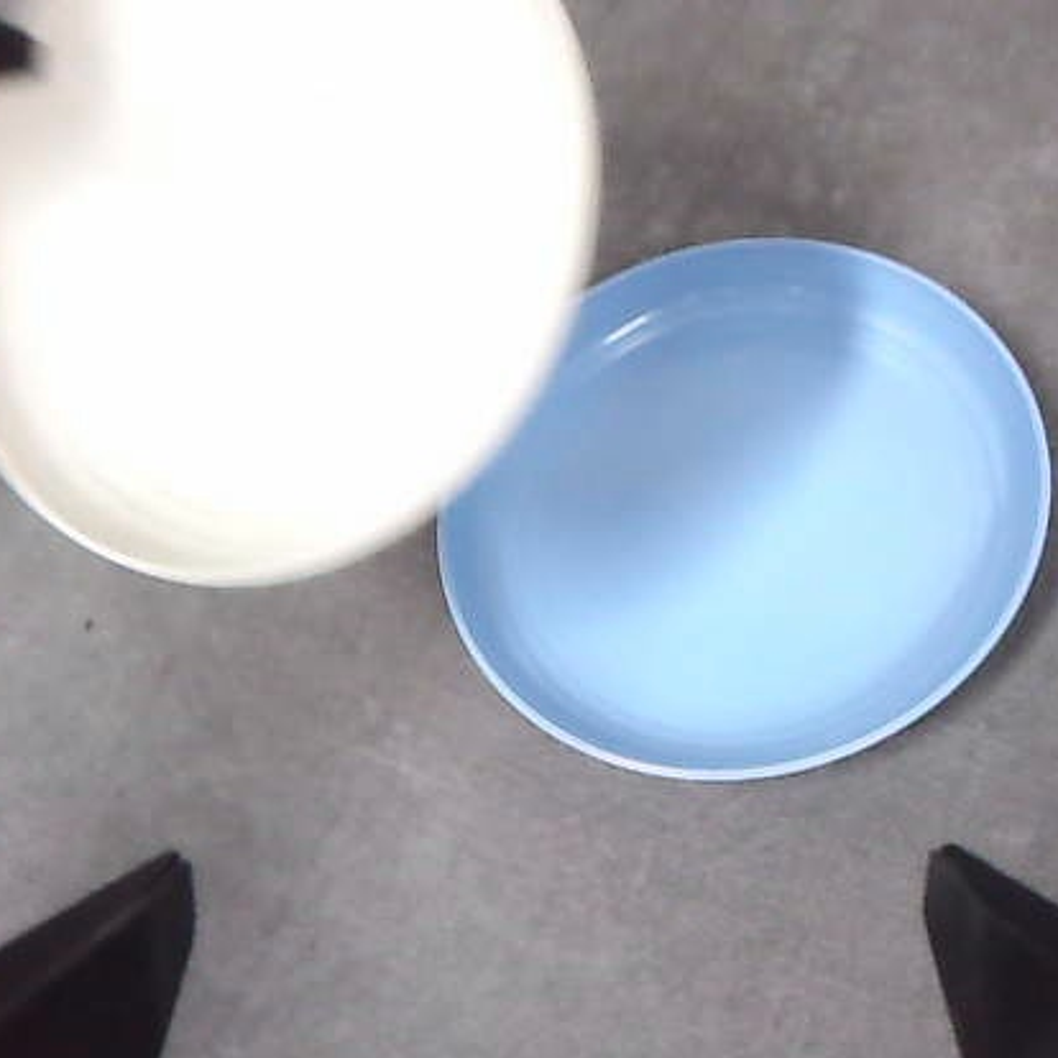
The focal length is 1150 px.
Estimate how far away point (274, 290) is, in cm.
33.5
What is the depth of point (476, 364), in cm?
31.6
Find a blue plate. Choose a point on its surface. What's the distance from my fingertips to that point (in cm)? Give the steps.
Where the fingertips would meet: pixel (568, 886), depth ≈ 12.3 cm
Blue plate: pixel (752, 537), depth ≈ 39.4 cm
Forward = object depth − fingertip depth = 39.4 − 12.3 = 27.1 cm
Right of the fingertips ≈ 6.5 cm
Down from the fingertips ≈ -5.4 cm
Distance = √(forward² + right² + down²) = √(27.1² + 6.5² + (-5.4)²) = 28.4 cm
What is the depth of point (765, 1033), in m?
0.332
